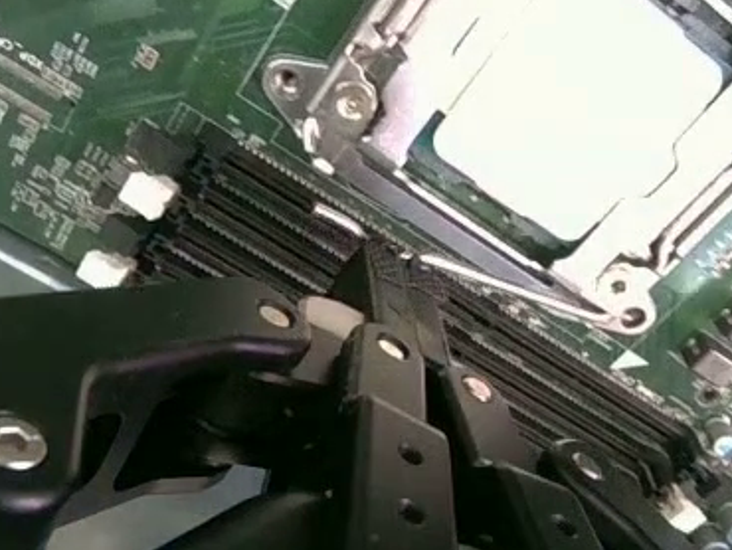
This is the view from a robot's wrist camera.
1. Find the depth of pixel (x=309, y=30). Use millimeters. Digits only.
153
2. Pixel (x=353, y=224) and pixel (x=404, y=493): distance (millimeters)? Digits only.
94
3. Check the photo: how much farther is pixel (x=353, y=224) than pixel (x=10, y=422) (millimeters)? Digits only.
102
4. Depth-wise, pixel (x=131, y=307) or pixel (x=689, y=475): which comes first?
pixel (x=131, y=307)
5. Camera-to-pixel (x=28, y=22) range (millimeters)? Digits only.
152
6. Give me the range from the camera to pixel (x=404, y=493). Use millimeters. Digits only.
83
